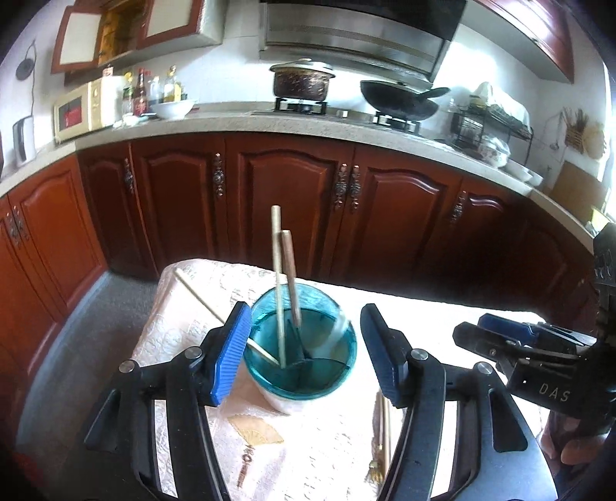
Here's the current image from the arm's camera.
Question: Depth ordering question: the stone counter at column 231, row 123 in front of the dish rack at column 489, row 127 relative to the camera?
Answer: Yes.

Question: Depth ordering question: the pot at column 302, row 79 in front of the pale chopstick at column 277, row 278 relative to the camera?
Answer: No.

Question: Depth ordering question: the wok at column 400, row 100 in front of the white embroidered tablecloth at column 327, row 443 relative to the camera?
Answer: No.

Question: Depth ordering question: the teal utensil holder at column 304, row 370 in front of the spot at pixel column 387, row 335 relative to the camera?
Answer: No.

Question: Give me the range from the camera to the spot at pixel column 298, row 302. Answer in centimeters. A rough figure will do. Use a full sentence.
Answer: Looking through the camera, the spot at pixel column 298, row 302 is about 26 cm away.

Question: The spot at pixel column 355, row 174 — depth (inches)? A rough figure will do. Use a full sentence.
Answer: The spot at pixel column 355, row 174 has a depth from the camera of 27 in.

